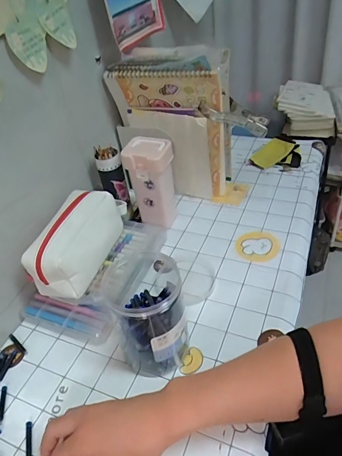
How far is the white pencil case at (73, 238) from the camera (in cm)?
57.4
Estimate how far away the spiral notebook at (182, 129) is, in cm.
72.1
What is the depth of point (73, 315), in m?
0.550
